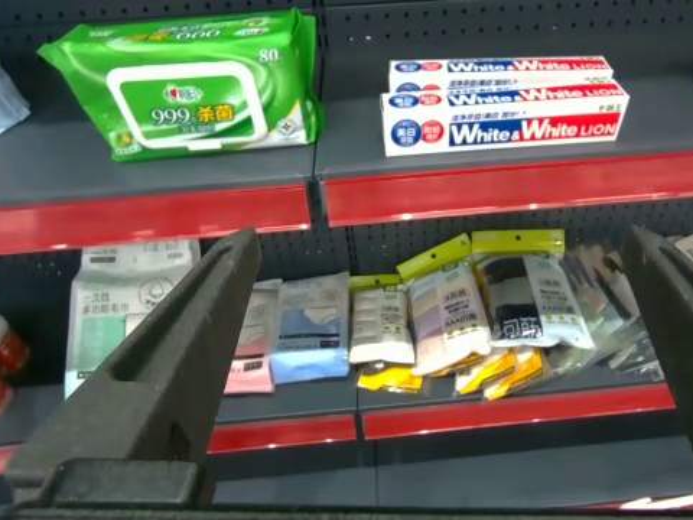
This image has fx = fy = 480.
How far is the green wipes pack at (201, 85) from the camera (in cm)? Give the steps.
Physical span ≈ 19.0 cm
Opposite edges: (75, 95), (310, 78)
Span in pixels = sqrt((310 - 75)^2 + (95 - 78)^2) = 236 px
Distance = focal length * physical span / span in pixels = 480 * 19.0 / 236 = 38.6 cm
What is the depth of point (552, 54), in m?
0.586
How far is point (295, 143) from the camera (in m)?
0.442
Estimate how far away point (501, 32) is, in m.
0.625
